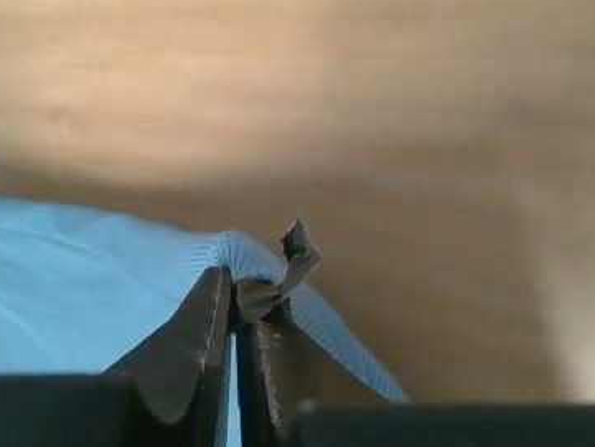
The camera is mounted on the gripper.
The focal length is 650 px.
Input: Give the lateral move that would center the gripper on the cloth seen at (40,287). Answer in inches. Roughly is fine.
Output: left: 3
Input: How far must the end effector move forward until its tips are level with the cloth seen at (40,287) (inches)? Roughly is fine. Just the number.
Output: 3
